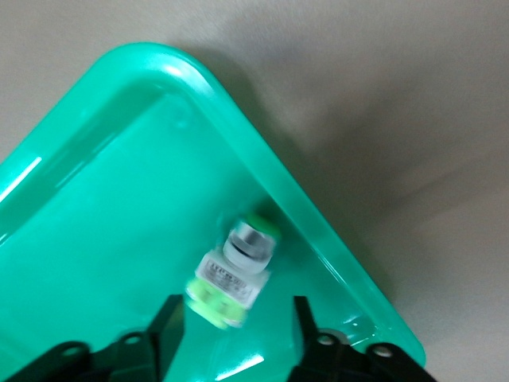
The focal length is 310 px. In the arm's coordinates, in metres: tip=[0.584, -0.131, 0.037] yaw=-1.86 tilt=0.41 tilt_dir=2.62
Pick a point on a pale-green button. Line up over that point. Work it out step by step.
Pale-green button: at (235, 274)
Spot straight below the gripper: (242, 285)
Gap right in the image ≈ -0.005 m
Gap up in the image ≈ 0.006 m
Image right, in the arm's axes = (cos(yaw), sin(yaw)) = (cos(-1.86), sin(-1.86)) = (-0.285, -0.958)
Image up, in the arm's axes = (-sin(yaw), cos(yaw)) = (0.958, -0.285)
Move = gap right × image right + gap up × image up = -0.005 × (-0.285, -0.958) + 0.006 × (0.958, -0.285) = (0.007, 0.003) m
Goal = tip + move = (0.584, -0.131) + (0.007, 0.003) = (0.591, -0.128) m
Distance to move = √(0.007² + 0.003²) = 0.008 m
Lined up before moving (within 0.02 m)? 0.008 < 0.02, so yes
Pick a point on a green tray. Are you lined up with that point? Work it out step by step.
Green tray: at (96, 200)
Spot straight below the gripper: (242, 285)
Gap right in the image ≈ -0.093 m
Gap up in the image ≈ 0.042 m
Image right, in the arm's axes = (cos(yaw), sin(yaw)) = (cos(-1.86), sin(-1.86)) = (-0.285, -0.958)
Image up, in the arm's axes = (-sin(yaw), cos(yaw)) = (0.958, -0.285)
Move = gap right × image right + gap up × image up = -0.093 × (-0.285, -0.958) + 0.042 × (0.958, -0.285) = (0.067, 0.077) m
Goal = tip + move = (0.584, -0.131) + (0.067, 0.077) = (0.651, -0.054) m
Distance to move = √(0.067² + 0.077²) = 0.102 m
Lined up (within 0.02 m)? 0.102 ≥ 0.02, so no
